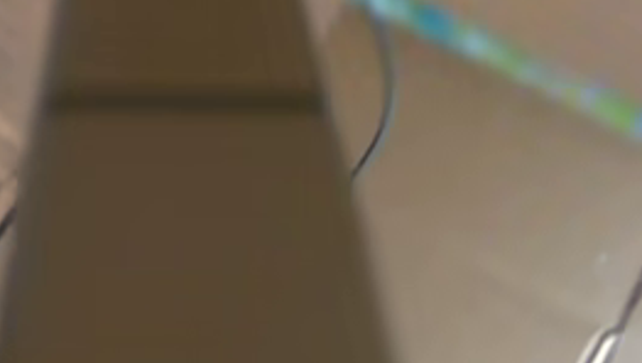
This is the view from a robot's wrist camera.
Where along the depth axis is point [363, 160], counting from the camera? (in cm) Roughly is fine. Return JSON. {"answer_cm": 98}
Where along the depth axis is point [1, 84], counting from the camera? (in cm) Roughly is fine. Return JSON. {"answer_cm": 29}
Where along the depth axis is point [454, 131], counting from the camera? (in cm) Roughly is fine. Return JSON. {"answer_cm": 98}
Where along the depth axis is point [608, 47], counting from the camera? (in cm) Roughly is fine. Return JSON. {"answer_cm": 86}
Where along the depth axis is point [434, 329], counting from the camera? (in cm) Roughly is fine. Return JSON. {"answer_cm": 95}
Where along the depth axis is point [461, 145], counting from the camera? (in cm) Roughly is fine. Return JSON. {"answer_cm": 98}
